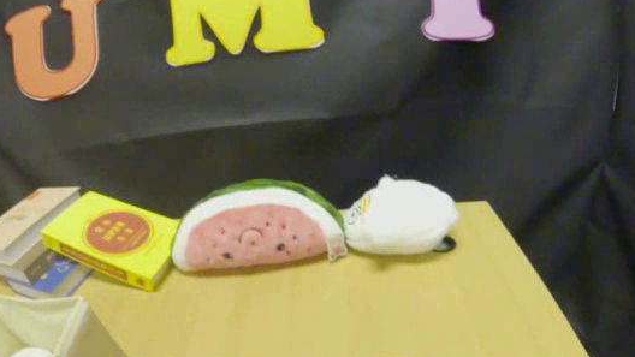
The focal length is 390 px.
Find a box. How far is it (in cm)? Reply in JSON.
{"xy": [107, 232], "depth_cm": 62.8}
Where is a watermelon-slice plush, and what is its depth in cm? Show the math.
Position in the image: (262, 222)
Edges: (178, 229), (340, 215)
Span in pixels = √((340 - 178)² + (229 - 215)²) = 163 px
Actual span ≈ 27.7 cm
Distance from the camera = focal length · actual span / span in pixels = 390 · 27.7 / 163 = 66.3 cm
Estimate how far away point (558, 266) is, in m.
1.05
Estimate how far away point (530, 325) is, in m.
0.47
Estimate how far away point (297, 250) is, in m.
0.64
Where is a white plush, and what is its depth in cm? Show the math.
Position in the image: (402, 216)
Edges: (344, 215), (457, 215)
Span in pixels = 457 - 344 = 113 px
Actual span ≈ 18.9 cm
Distance from the camera = focal length · actual span / span in pixels = 390 · 18.9 / 113 = 65.2 cm
